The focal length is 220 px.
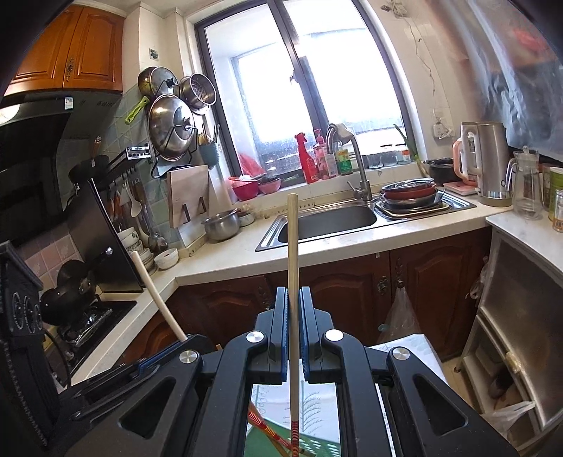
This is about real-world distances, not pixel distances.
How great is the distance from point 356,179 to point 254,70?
0.973m

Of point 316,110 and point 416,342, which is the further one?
point 316,110

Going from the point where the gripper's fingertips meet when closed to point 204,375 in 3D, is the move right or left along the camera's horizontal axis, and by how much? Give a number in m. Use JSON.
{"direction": "left", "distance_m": 0.030}

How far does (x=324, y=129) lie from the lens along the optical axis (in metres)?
1.108

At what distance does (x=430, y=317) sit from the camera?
0.644m

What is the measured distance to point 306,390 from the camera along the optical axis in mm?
311

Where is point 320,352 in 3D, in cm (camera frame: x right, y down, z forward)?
(1.2, 4.2, 7.3)

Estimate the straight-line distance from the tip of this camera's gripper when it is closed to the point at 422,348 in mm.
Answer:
365

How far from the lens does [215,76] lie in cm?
106.9

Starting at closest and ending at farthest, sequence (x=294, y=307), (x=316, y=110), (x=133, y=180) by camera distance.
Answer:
(x=294, y=307) < (x=133, y=180) < (x=316, y=110)

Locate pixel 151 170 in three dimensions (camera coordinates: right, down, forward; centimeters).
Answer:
(-62.0, -31.4, 78.3)

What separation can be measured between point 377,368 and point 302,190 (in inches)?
43.82

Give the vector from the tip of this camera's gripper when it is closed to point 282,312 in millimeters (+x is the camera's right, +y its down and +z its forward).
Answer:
(-5, -3, -33)

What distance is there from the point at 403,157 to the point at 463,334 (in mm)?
966

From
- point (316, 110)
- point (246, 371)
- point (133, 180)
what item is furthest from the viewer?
point (316, 110)

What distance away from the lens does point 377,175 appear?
103.6 centimetres

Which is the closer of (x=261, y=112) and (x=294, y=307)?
(x=294, y=307)

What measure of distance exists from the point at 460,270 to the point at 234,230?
95.7 cm

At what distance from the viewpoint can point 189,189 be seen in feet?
2.940

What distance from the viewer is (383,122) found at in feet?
3.390

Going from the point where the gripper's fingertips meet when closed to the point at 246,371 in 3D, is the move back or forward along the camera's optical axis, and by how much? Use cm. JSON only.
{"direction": "back", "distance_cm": 6.7}

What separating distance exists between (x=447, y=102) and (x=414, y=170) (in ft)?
1.536

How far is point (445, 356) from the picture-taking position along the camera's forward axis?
2.405 feet

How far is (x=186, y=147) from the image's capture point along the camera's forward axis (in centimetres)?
91.2

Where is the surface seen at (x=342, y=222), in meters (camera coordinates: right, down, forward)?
(0.208, -0.070, 0.830)

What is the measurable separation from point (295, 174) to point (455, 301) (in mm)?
1046
